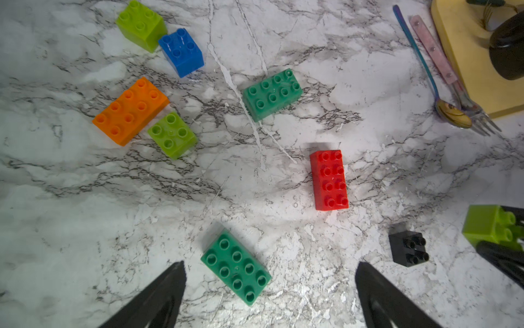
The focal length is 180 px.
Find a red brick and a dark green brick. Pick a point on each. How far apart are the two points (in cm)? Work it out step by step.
Red brick: pixel (328, 180), depth ~ 20.2 cm
Dark green brick: pixel (235, 266), depth ~ 17.1 cm
Gap across the image ~ 12.1 cm
Depth gap = 20.2 - 17.1 = 3.1 cm
Straight-line distance = sqrt(gap across the image**2 + depth gap**2) = sqrt(12.1**2 + 3.1**2) = 12.5 cm
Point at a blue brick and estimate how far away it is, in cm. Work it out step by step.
Pixel: (181, 52)
Edge pixels: (168, 59), (195, 43)
Apparent size = sqrt((195 - 168)**2 + (59 - 43)**2) = 31 px
True size ~ 3.2 cm
Distance = focal length * true size / apparent size = 180 * 3.2 / 31 = 18.6 cm
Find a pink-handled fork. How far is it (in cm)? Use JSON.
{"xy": [442, 59], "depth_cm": 28.0}
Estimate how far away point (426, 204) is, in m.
0.25
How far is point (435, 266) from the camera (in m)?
0.24
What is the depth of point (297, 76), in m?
0.23
